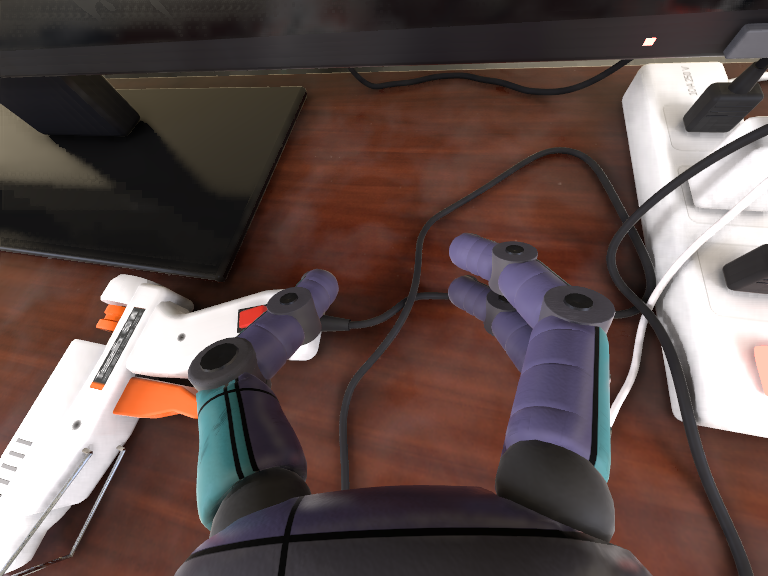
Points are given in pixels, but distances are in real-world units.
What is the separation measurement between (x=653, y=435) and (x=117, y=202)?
423 mm

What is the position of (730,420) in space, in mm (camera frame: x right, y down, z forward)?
(149, 57, 128)

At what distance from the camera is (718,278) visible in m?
0.151

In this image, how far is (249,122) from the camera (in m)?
0.288

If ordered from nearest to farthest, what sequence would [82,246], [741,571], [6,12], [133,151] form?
1. [741,571]
2. [6,12]
3. [82,246]
4. [133,151]

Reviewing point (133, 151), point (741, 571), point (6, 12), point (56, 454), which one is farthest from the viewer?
point (133, 151)

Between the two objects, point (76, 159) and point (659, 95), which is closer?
point (659, 95)

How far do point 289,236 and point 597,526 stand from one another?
9.39 inches

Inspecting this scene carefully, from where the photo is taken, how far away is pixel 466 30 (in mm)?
146

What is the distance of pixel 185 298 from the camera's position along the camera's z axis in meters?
0.212

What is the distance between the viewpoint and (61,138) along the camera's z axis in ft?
1.056

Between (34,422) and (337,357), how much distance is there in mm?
167

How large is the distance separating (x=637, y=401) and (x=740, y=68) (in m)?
0.300

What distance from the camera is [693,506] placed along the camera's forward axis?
0.139 meters

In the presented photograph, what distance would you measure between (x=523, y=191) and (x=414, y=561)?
0.244 meters

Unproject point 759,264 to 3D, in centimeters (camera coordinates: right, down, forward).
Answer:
(16.8, -1.0, 13.3)

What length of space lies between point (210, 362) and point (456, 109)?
293 mm

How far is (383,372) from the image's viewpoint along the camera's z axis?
0.184 metres

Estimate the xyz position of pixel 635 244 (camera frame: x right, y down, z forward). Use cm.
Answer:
(15.8, -2.7, 18.6)

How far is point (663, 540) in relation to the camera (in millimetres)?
136

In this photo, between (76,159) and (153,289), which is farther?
(76,159)

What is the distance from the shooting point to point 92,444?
0.165 m

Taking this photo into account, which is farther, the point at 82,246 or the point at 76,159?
the point at 76,159
